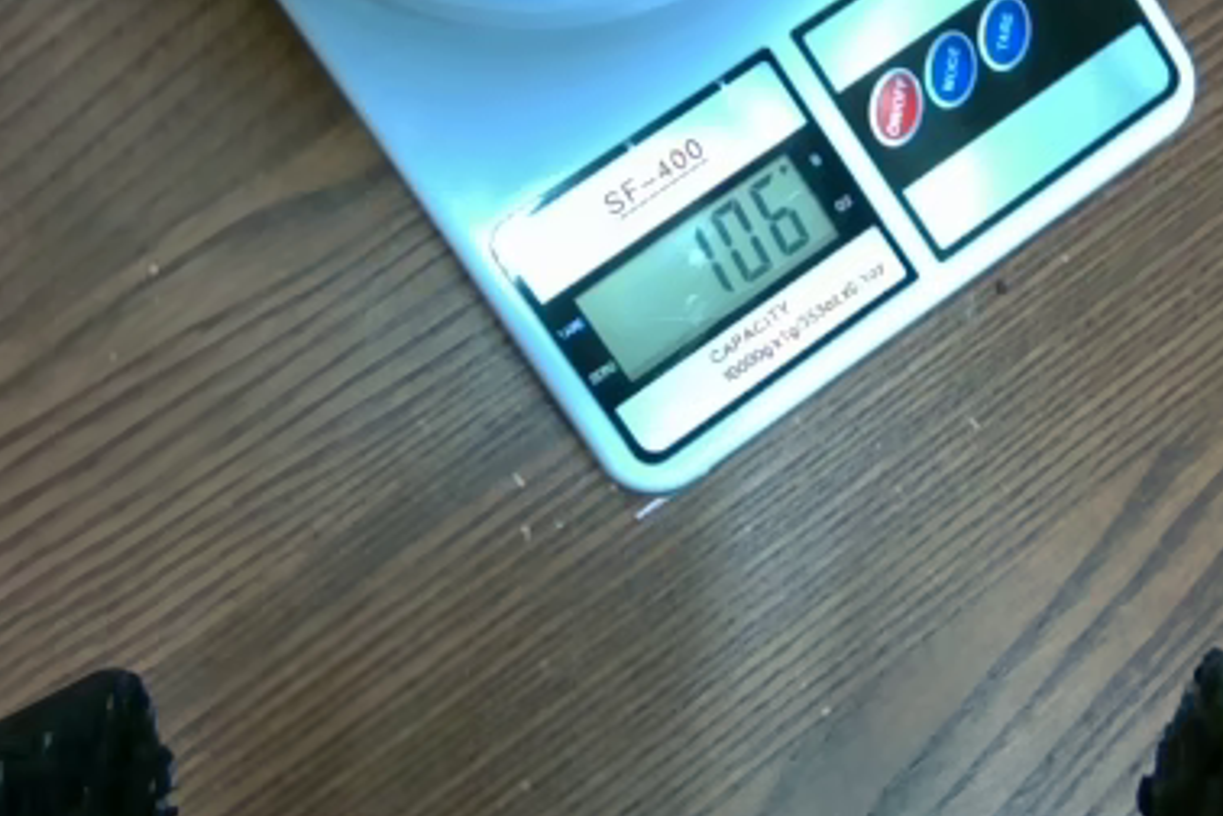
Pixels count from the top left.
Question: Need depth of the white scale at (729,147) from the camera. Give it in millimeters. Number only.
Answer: 209

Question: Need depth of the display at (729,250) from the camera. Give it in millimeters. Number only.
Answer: 209

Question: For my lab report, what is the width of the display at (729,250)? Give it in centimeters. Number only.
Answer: 2.1

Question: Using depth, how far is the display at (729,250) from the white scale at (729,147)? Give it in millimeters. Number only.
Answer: 21

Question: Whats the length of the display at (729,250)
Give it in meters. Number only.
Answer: 0.052

